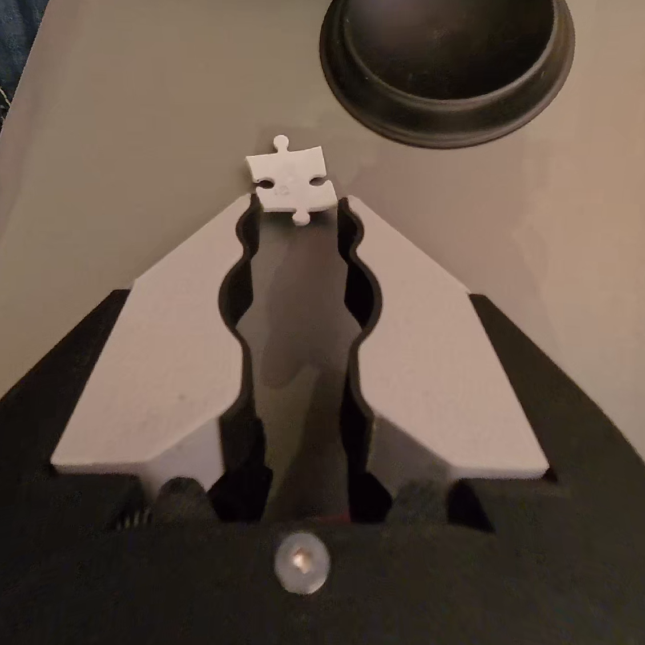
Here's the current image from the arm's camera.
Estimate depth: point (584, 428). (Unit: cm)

~7.4 cm

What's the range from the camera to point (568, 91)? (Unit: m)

~0.154 m

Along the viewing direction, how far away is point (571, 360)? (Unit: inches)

~5.7 in

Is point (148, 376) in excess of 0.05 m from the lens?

yes

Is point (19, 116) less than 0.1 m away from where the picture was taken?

no

